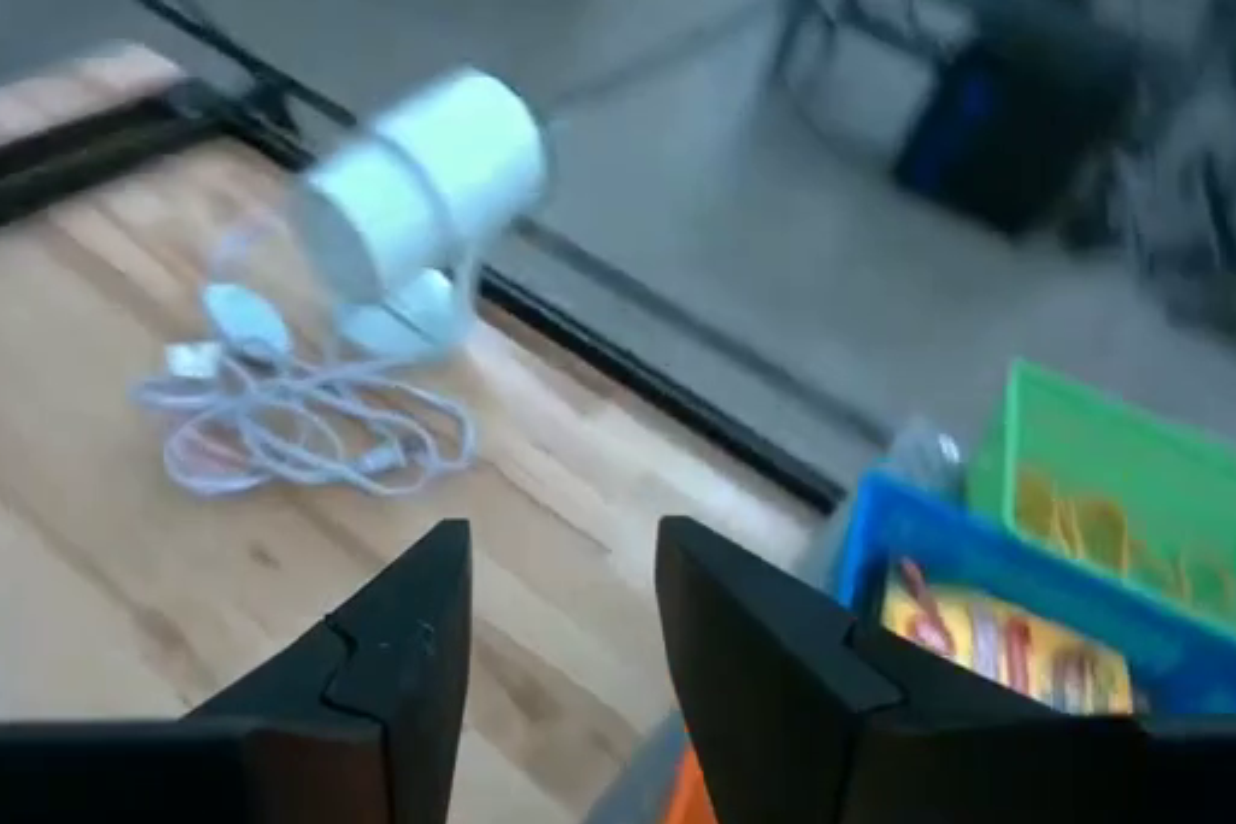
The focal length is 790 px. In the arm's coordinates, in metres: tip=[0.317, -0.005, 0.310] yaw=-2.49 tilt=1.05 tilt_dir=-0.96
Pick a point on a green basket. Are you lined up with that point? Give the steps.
Green basket: pixel (1193, 490)
Where the gripper would land, going straight down: below the image
Offset right in the image ≈ 0.320 m
Offset up in the image ≈ 0.152 m
Image right, in the arm's axes = (cos(yaw), sin(yaw)) = (cos(-2.49), sin(-2.49)) = (-0.795, -0.606)
Image up, in the arm's axes = (-sin(yaw), cos(yaw)) = (0.606, -0.795)
Move = offset right * image right + offset up * image up = 0.320 * (-0.795, -0.606) + 0.152 * (0.606, -0.795) = (-0.162, -0.315) m
New position = tip + move = (0.317, -0.005) + (-0.162, -0.315) = (0.155, -0.320) m
Distance to move = sqrt((-0.162)^2 + (-0.315)^2) = 0.354 m
Lined up (within 0.02 m)? 0.354 >= 0.02, so no
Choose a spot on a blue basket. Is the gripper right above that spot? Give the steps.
Blue basket: pixel (1203, 675)
Where the gripper would land, going straight down: below the image
Offset right in the image ≈ 0.267 m
Offset up in the image ≈ 0.060 m
Image right, in the arm's axes = (cos(yaw), sin(yaw)) = (cos(-2.49), sin(-2.49)) = (-0.795, -0.606)
Image up, in the arm's axes = (-sin(yaw), cos(yaw)) = (0.606, -0.795)
Move = offset right * image right + offset up * image up = 0.267 * (-0.795, -0.606) + 0.060 * (0.606, -0.795) = (-0.176, -0.210) m
New position = tip + move = (0.317, -0.005) + (-0.176, -0.210) = (0.141, -0.215) m
Distance to move = sqrt((-0.176)^2 + (-0.210)^2) = 0.274 m
Lined up (within 0.02 m)? 0.274 >= 0.02, so no
